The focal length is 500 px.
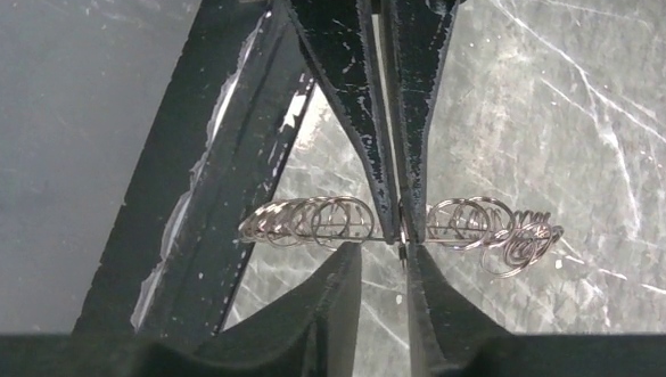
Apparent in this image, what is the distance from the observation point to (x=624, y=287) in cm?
40.1

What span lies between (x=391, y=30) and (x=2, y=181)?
1.532 ft

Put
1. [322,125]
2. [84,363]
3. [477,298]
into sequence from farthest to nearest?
[322,125]
[477,298]
[84,363]

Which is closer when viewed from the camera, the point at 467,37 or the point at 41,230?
the point at 467,37

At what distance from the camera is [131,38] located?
466mm

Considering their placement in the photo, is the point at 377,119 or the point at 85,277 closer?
the point at 377,119

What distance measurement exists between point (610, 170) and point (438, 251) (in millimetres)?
170

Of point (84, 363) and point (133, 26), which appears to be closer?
point (84, 363)

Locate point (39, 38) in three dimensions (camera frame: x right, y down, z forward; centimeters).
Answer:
(-25.9, -13.4, 47.7)

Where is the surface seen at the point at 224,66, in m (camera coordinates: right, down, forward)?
(-0.093, -0.107, 0.453)

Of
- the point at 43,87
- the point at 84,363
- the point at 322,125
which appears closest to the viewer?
the point at 84,363

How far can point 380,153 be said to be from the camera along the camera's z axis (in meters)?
0.14

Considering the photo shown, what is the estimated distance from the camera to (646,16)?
41.4 centimetres

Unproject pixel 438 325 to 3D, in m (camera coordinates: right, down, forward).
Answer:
(0.018, 0.023, 0.082)

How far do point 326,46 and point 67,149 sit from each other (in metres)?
0.42

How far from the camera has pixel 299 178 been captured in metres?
0.44

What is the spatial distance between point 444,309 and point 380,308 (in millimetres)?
347

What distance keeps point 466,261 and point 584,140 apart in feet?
0.50

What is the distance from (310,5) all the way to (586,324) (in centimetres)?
40.2

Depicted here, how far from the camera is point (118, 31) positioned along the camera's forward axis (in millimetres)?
468

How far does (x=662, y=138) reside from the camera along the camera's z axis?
1.329 ft

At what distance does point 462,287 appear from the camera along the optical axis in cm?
41.9

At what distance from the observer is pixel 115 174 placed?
0.46 metres
